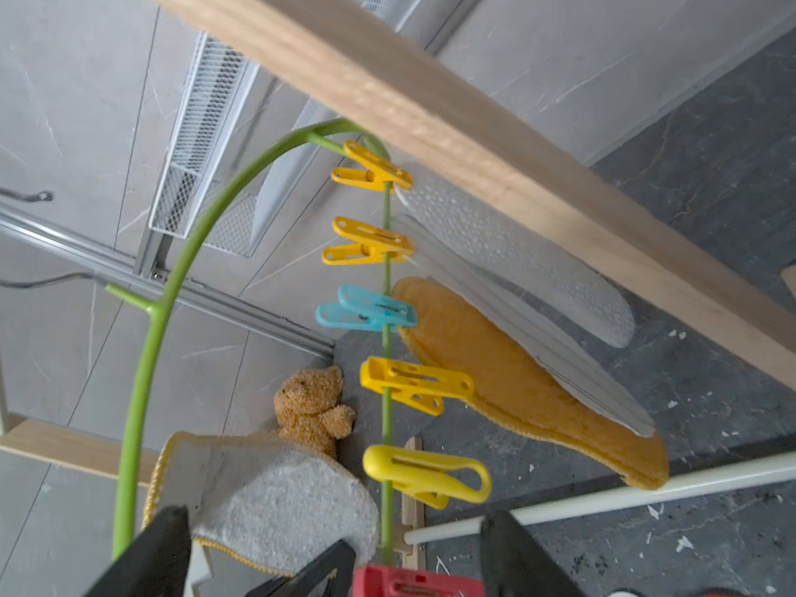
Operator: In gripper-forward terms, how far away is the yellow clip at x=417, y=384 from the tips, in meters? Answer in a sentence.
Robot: The remaining forward travel before the fingers are even with the yellow clip at x=417, y=384 is 0.107 meters.
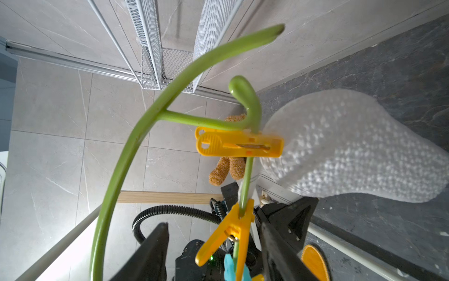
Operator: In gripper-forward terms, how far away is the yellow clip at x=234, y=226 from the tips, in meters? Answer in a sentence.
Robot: The remaining forward travel before the fingers are even with the yellow clip at x=234, y=226 is 0.022 meters.
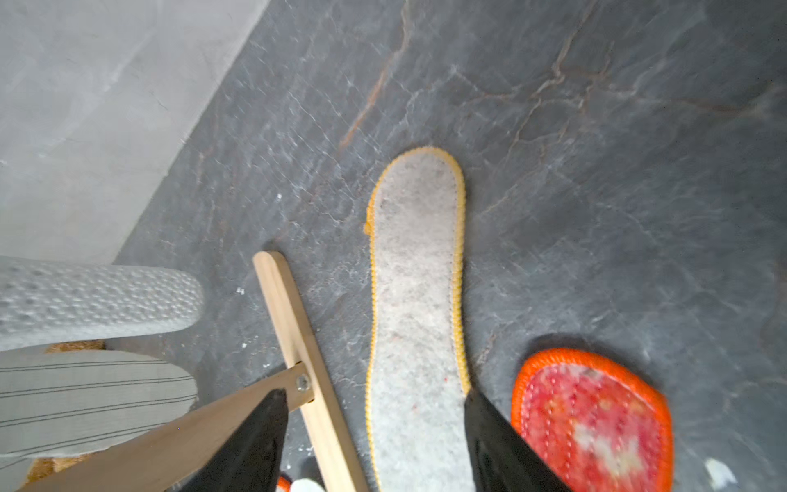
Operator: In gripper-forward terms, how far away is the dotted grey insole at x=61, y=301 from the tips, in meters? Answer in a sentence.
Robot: The remaining forward travel before the fingers are even with the dotted grey insole at x=61, y=301 is 0.091 meters.
